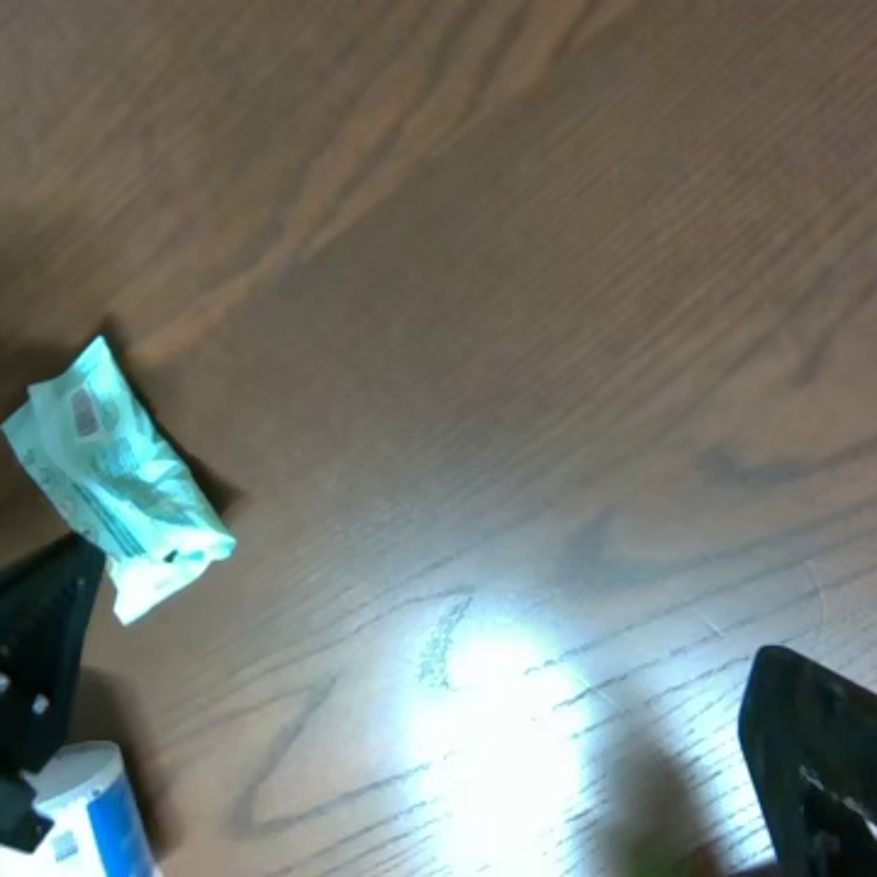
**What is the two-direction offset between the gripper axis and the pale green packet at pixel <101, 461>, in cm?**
11.7 cm to the left / 10.6 cm down

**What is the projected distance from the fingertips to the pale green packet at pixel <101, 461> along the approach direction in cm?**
28.4 cm

